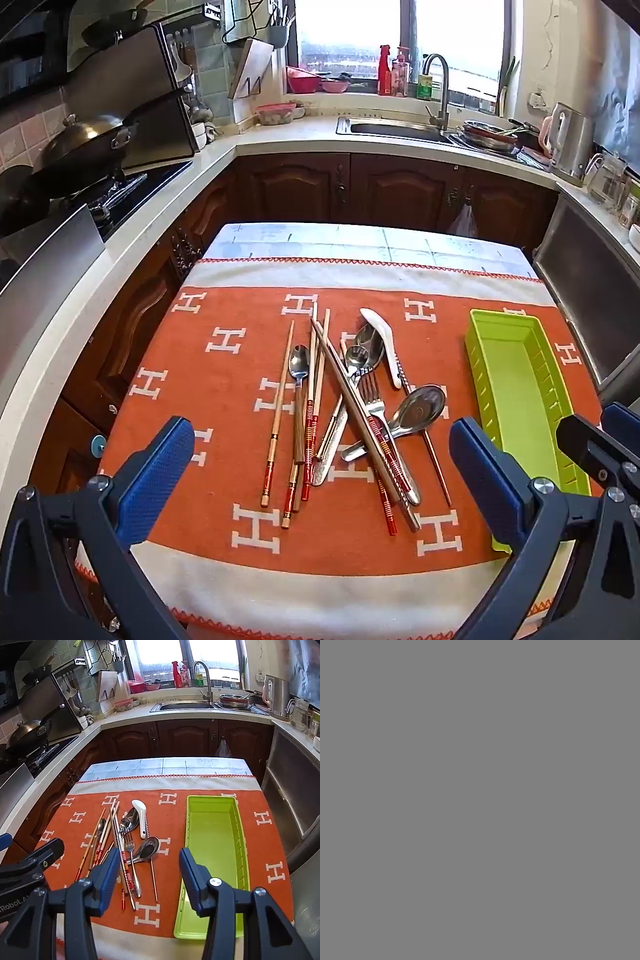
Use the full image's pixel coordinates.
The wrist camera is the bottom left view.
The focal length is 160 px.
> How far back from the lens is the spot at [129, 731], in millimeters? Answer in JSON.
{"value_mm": 900}
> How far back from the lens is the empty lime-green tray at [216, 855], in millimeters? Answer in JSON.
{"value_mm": 299}
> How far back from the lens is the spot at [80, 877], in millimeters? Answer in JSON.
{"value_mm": 291}
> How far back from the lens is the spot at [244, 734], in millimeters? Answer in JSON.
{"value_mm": 817}
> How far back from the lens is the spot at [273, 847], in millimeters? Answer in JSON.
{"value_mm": 285}
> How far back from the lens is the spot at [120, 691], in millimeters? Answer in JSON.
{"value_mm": 1068}
